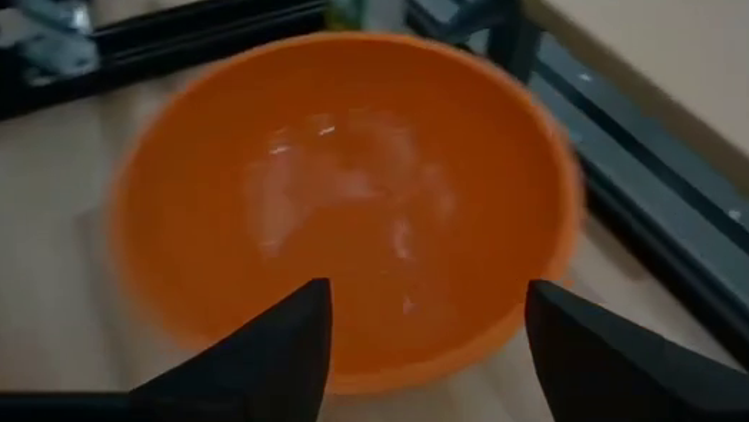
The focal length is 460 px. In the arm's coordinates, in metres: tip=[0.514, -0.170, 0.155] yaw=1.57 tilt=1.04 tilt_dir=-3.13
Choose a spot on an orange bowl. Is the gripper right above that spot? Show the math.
Orange bowl: pixel (338, 205)
Spot straight below the gripper: (417, 392)
Error right in the picture: about -0.043 m
Error up in the picture: about 0.139 m
Picture right, in the arm's axes = (cos(yaw), sin(yaw)) = (cos(1.57), sin(1.57)) = (0.001, 1.000)
Picture up, in the arm's axes = (-sin(yaw), cos(yaw)) = (-1.000, 0.001)
Move = error right * picture right + error up * picture up = -0.043 * (0.001, 1.000) + 0.139 * (-1.000, 0.001) = (-0.139, -0.043) m
Goal = tip + move = (0.514, -0.170) + (-0.139, -0.043) = (0.375, -0.213) m
Length of the move = sqrt((-0.139)^2 + (-0.043)^2) = 0.145 m
Lined up (within 0.02 m)? 0.145 >= 0.02, so no
